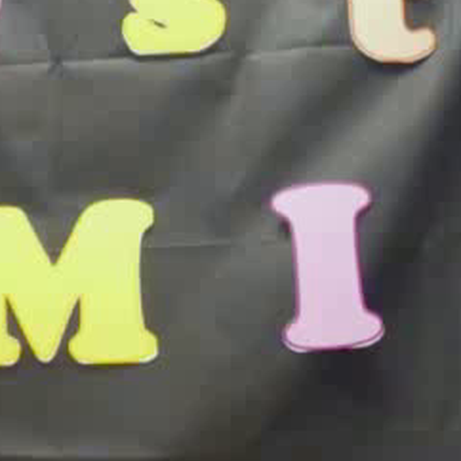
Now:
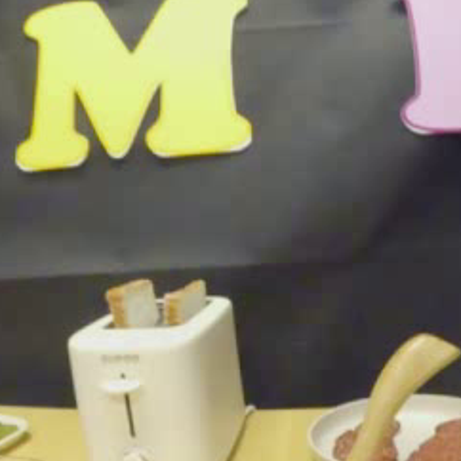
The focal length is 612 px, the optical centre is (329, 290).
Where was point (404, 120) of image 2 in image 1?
[285, 340]
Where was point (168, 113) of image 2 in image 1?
[87, 325]
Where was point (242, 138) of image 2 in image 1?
[150, 351]
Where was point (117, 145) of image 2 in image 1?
[44, 351]
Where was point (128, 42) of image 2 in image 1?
[50, 253]
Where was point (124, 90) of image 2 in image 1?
[48, 300]
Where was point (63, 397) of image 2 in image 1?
out of view
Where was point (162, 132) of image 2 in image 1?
[82, 342]
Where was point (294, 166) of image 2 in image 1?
[193, 377]
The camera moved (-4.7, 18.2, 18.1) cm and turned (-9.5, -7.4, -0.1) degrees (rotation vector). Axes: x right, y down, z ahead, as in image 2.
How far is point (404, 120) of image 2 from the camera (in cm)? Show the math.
Same point in image 1: (285, 340)
Lens distortion: too large to triangulate
Depth ≈ 81.3 cm
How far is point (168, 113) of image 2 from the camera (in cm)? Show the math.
Same point in image 1: (87, 325)
Lens distortion: too large to triangulate
Depth ≈ 82.4 cm
